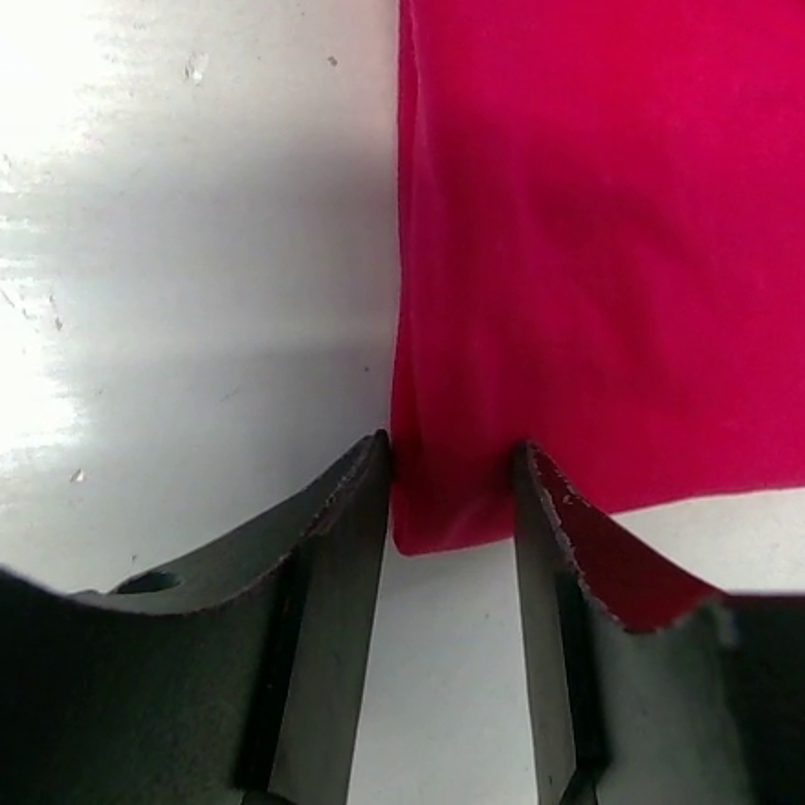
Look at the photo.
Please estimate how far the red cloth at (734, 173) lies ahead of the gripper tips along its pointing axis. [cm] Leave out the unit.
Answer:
6.2
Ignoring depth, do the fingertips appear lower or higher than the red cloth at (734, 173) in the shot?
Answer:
lower
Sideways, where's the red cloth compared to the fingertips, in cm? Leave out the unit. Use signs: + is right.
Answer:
+6.5
